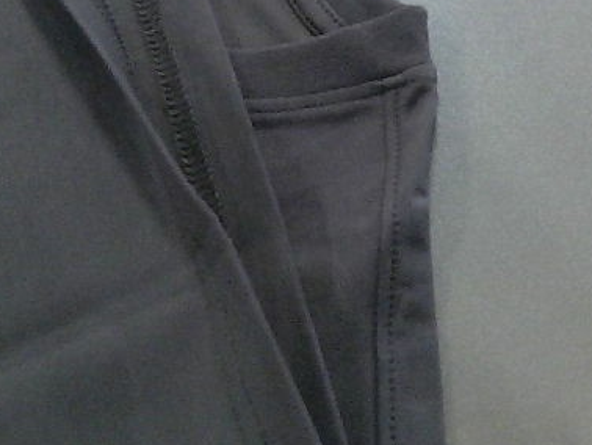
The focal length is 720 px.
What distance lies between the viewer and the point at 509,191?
189mm

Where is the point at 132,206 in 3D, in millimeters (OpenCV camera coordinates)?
(-43, -5, 196)

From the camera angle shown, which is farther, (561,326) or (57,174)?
(57,174)

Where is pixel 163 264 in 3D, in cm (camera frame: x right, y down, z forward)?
(-3.4, 1.0, 19.0)

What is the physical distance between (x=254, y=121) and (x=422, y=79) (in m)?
0.05

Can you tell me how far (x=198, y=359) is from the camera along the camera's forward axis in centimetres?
18.1

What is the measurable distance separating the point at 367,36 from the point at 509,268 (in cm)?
7.6

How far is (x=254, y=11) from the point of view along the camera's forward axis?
0.21m

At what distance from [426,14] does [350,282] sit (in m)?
0.08

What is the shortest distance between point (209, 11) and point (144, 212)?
0.208 ft

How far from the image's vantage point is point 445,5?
0.21 m

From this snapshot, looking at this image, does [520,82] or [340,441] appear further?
[520,82]

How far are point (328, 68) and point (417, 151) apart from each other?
0.04 meters

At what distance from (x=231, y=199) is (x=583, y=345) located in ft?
0.32

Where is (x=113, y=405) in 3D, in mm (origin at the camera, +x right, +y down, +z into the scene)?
(-44, 44, 181)

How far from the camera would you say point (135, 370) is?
18.2 cm

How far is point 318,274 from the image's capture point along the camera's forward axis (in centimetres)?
18.5

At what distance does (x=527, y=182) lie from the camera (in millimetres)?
189

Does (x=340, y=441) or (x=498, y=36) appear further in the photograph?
(x=498, y=36)

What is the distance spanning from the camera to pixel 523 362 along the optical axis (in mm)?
176

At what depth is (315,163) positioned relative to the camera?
0.642 ft
